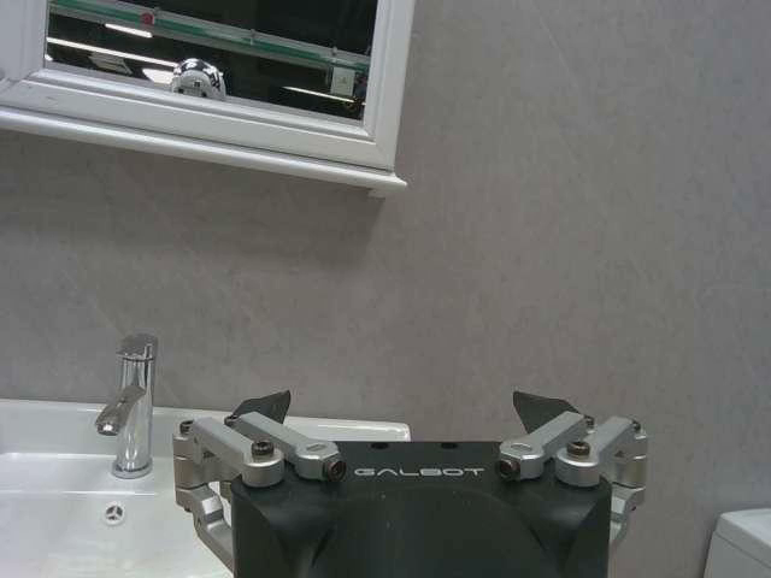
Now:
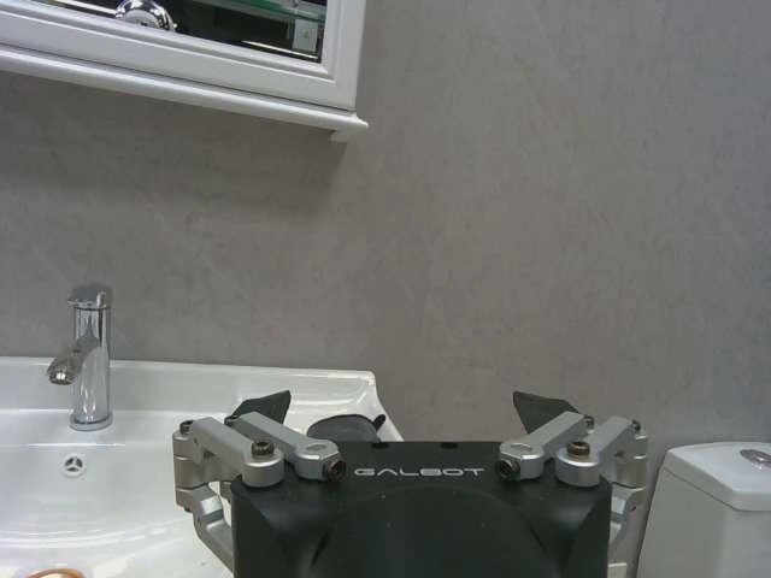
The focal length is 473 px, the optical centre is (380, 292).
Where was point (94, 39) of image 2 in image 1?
[155, 111]
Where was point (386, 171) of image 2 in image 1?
[422, 225]
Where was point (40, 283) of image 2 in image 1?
[92, 332]
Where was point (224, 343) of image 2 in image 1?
[261, 392]
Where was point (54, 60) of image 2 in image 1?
[119, 132]
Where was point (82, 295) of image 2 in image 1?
[131, 347]
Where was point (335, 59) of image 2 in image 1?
[376, 122]
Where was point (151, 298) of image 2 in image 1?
[193, 347]
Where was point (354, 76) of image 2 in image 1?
[394, 138]
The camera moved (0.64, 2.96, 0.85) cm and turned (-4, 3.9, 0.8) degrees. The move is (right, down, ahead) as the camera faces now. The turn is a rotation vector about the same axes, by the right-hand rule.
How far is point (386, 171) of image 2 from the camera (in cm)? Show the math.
Match in image 1: (422, 225)
Lens distortion: small
Corrected for the turn = (422, 225) rotated by (4, -3.9, -0.8) degrees = (389, 191)
Disparity in y = 191 − 171 = 20 px
Pixels from centre = 191 − 292 = -101 px
Depth = (focal length × move down − pixels from centre × move ahead) / disparity = (473 × 2.96 − (-101) × 0.85) / 20 = (1400.08 − (-85.85)) / 20 = 1485.93 / 20 = 74.3 cm
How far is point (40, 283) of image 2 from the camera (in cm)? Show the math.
Match in image 1: (92, 332)
Lens distortion: small
Corrected for the turn = (92, 332) rotated by (4, -3.9, -0.8) degrees = (48, 304)
Disparity in y = 304 − 283 = 21 px
Pixels from centre = 304 − 292 = 12 px
Depth = (focal length × move down − pixels from centre × move ahead) / disparity = (473 × 2.96 − 12 × 0.85) / 21 = (1400.08 − 10.2) / 21 = 1389.88 / 21 = 66.2 cm
